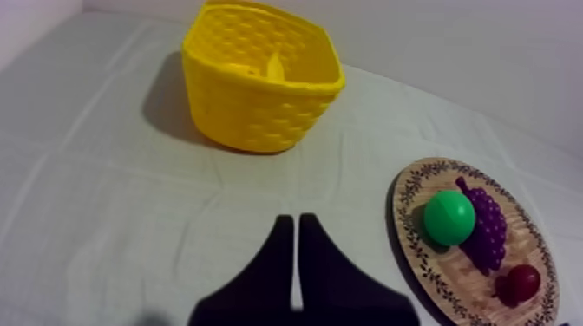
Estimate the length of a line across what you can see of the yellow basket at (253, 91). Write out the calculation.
True span ≈ 17.6 cm
Opposite edges: (182, 50), (327, 106)
Span in pixels = √((327 − 182)² + (106 − 50)²) = 155 px
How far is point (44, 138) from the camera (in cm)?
34.0
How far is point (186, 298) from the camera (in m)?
0.264
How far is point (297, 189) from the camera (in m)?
0.406
